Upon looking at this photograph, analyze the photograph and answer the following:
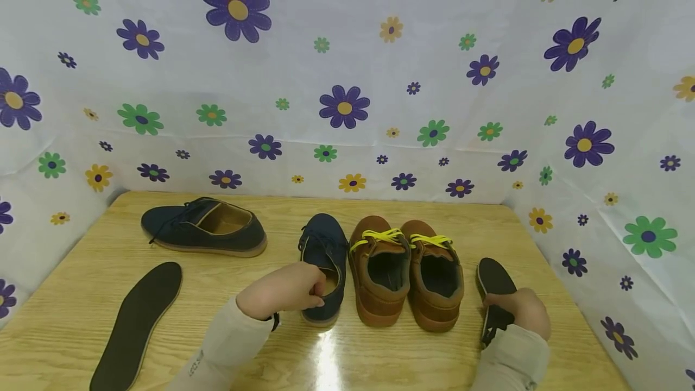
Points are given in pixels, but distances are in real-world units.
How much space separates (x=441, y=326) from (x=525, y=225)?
0.41m

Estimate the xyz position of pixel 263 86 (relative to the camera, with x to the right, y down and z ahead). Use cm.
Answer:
(-17.4, -22.3, 50.9)

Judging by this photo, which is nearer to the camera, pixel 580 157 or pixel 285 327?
pixel 285 327

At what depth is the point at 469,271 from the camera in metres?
0.59

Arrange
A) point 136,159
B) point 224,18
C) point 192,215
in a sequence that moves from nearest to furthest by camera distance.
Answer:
1. point 224,18
2. point 192,215
3. point 136,159

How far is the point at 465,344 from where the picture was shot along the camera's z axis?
479mm

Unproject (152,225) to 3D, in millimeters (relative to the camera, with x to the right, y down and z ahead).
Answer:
(-404, 66, 543)

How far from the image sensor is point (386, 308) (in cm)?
44.6

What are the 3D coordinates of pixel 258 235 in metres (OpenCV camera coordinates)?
(-0.204, 0.091, 0.565)

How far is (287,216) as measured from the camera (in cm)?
65.5

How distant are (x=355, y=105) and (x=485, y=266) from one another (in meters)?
0.47

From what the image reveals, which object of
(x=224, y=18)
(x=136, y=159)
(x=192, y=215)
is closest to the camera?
(x=224, y=18)

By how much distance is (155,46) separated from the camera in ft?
1.44

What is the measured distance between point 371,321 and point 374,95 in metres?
0.46

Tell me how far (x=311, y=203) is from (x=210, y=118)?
0.981ft

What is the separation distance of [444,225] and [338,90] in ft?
1.41

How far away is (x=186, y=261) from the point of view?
21.19 inches

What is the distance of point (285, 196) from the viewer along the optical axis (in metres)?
0.71

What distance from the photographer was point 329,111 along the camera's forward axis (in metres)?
0.55

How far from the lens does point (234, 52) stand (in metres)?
0.47

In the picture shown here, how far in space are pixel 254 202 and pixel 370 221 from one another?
0.29m

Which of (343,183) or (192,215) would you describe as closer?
(192,215)

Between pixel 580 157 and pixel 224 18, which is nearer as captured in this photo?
pixel 224 18
